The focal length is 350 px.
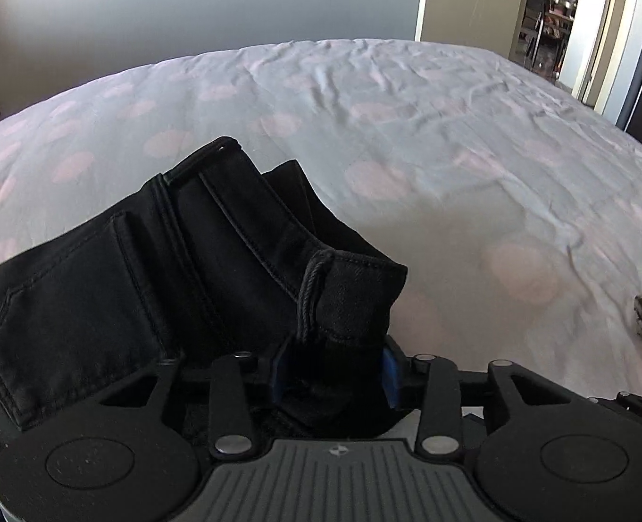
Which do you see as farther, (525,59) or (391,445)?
(525,59)

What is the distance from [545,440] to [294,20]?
179.8cm

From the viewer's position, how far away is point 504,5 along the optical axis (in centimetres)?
142.8

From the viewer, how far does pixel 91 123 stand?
52.1 centimetres

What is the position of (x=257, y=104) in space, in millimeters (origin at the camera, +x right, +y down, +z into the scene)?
(-108, -262, 542)

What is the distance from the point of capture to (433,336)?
0.261 meters

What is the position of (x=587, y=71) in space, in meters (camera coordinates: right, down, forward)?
(2.340, -1.676, 2.071)

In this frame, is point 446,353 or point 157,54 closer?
point 446,353

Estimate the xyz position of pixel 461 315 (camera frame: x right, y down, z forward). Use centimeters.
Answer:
(11.6, 4.6, 27.3)

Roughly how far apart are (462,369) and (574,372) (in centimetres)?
10.9

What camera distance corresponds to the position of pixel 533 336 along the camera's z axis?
0.256m

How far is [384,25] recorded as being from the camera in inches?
58.66

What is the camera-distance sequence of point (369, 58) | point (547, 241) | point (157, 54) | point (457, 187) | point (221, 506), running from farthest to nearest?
point (157, 54) > point (369, 58) > point (457, 187) > point (547, 241) > point (221, 506)

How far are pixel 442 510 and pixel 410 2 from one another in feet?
6.537

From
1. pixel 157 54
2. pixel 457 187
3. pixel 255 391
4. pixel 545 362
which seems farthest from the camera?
pixel 157 54

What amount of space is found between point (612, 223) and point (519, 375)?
0.455 m

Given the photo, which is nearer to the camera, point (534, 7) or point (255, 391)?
point (255, 391)

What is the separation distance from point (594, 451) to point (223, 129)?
528mm

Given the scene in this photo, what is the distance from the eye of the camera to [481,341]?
0.839ft

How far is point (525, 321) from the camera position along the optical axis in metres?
0.267

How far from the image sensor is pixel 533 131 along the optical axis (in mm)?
523

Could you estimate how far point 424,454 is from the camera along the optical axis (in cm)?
5.7

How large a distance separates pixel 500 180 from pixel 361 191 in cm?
19.6
